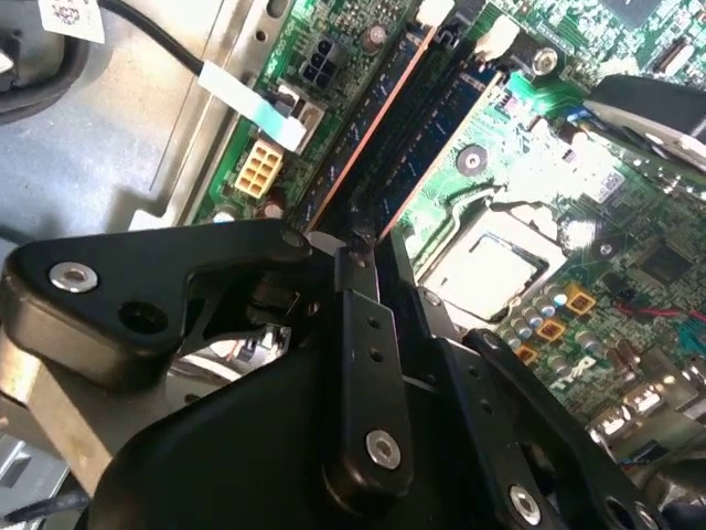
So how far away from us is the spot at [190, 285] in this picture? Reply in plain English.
Somewhere near 3.2 in.
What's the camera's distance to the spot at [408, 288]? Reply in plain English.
Depth: 5.1 in.
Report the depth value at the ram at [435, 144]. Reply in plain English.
5.3 in.
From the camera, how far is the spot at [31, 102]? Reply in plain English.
Estimated at 6.0 in.
